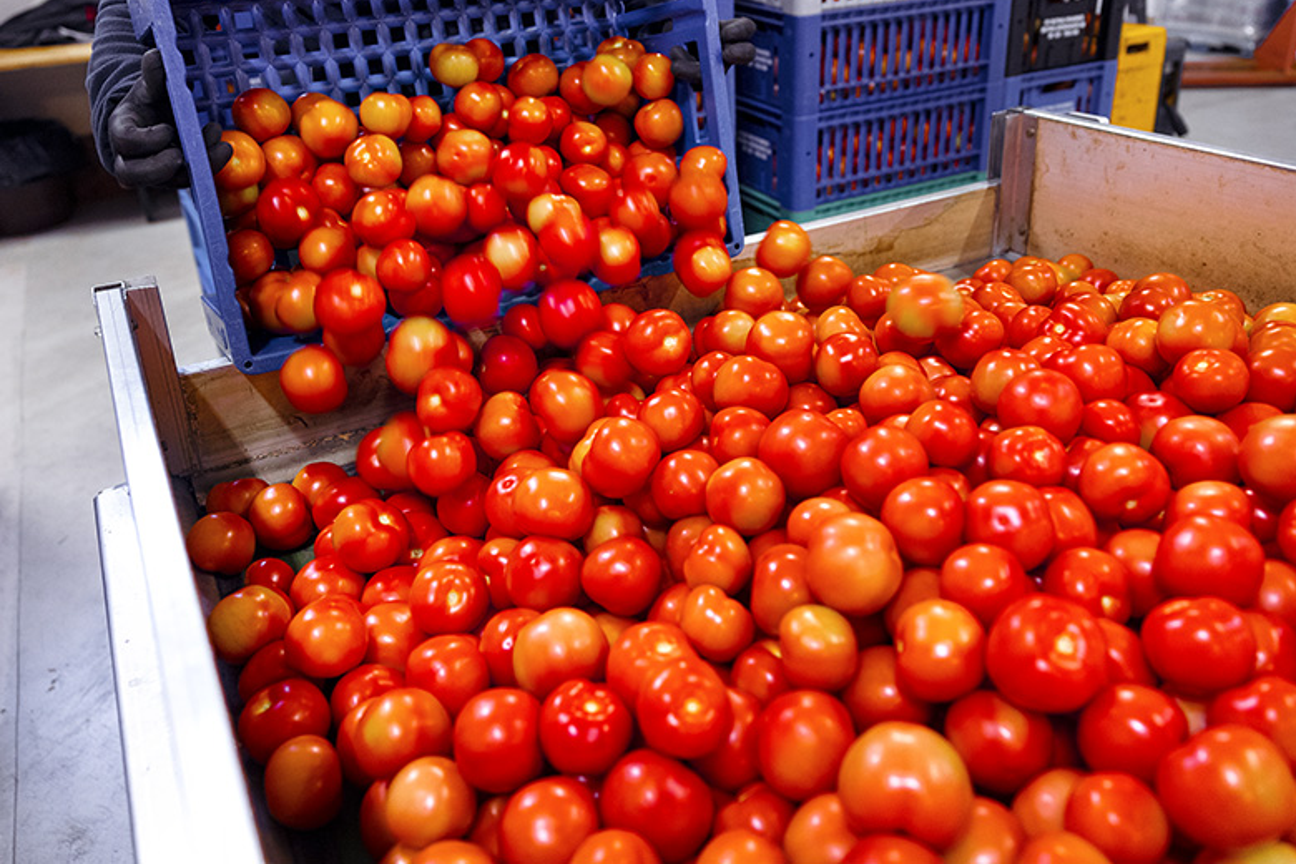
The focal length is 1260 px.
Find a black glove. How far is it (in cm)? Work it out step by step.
Pixel: (153, 133)
Edges: (143, 55), (171, 183)
Size in the image = √((171 − 143)² + (183 − 55)²) = 131 px
Real size ≈ 12.4 cm
Depth = focal length × real size / size in the image = 1260 × 12.4 / 131 = 119.3 cm
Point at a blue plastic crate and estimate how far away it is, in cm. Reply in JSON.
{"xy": [399, 24], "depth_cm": 136.8}
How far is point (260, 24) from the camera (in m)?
1.291
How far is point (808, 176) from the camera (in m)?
2.277
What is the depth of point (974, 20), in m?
2.324
